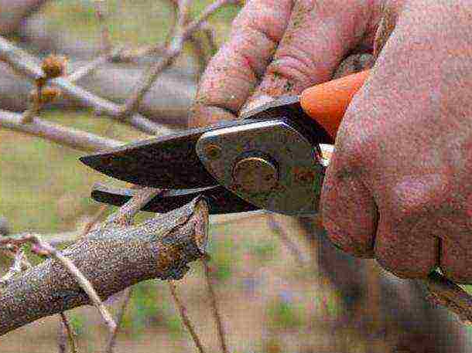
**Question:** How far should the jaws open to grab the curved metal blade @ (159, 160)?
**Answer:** About 1.9 centimetres

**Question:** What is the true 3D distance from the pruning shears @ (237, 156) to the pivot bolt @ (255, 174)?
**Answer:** About 1.1 centimetres

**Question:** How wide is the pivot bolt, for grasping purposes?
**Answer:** About 1.7 centimetres

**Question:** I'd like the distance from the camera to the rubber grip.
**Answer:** About 52.8 centimetres

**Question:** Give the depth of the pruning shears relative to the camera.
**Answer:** About 52.9 centimetres

